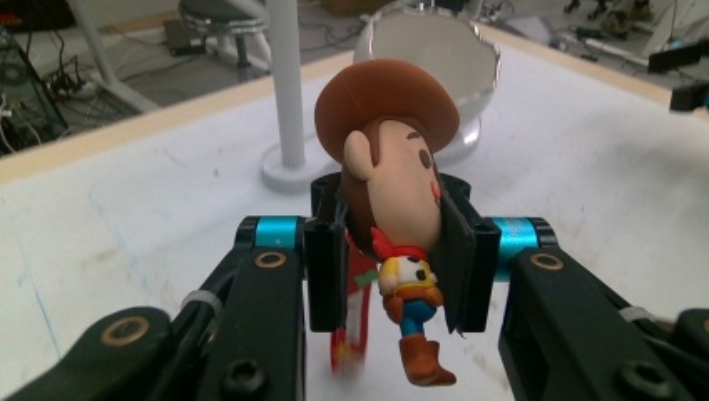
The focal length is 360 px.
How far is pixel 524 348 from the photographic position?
0.241ft

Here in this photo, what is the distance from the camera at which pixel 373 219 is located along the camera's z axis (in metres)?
0.098

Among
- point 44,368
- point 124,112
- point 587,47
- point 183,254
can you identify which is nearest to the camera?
point 44,368

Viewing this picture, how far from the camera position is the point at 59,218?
10.99 inches

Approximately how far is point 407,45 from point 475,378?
0.303m

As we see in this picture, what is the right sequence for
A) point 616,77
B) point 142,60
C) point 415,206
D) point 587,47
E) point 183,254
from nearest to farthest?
point 415,206
point 183,254
point 616,77
point 142,60
point 587,47

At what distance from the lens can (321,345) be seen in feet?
0.728

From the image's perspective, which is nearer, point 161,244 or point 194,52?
point 161,244

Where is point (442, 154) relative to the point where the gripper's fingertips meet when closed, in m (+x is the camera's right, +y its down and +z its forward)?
(0.074, -0.052, 0.234)

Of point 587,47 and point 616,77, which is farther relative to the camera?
point 587,47

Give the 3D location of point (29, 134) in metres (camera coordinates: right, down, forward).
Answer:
(-1.139, -0.231, 1.260)

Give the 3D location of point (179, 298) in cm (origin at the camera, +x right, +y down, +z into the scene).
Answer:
(-11.5, 6.4, 23.7)

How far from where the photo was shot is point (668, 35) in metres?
2.207

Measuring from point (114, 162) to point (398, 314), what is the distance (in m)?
0.342

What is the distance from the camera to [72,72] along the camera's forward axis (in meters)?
1.644

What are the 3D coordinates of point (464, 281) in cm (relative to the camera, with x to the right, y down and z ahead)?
(2.5, 1.8, 8.2)

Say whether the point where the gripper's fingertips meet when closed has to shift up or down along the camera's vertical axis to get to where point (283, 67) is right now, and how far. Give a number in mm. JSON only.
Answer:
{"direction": "up", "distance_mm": 103}

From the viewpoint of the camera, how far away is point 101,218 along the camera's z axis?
0.282 meters

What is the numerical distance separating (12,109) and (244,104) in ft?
4.356

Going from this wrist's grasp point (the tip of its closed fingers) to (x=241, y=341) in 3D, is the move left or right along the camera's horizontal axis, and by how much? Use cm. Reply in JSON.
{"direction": "left", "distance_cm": 2.6}

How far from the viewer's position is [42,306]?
22.7cm

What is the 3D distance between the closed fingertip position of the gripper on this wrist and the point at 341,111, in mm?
47

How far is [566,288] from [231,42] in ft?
7.035

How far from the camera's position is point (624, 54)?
244.4cm

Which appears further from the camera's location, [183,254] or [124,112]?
[124,112]

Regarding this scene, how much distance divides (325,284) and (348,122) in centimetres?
6.9

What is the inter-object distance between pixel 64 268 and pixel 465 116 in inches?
13.00
